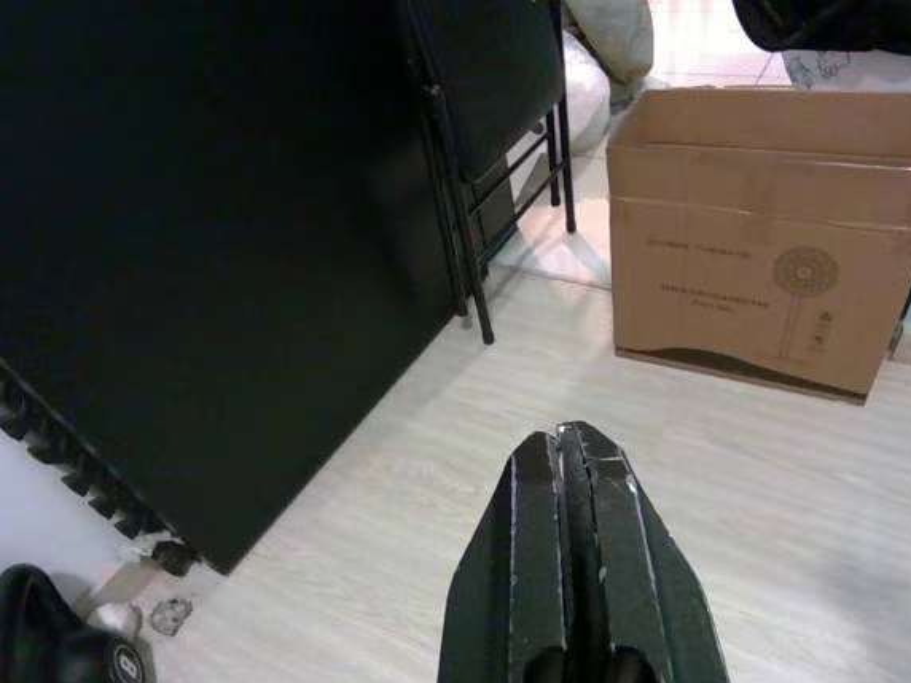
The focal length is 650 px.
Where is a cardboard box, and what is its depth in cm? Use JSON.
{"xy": [776, 214], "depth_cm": 87.2}
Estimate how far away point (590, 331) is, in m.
1.26
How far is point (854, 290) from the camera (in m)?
0.90
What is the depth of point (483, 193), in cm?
118.4
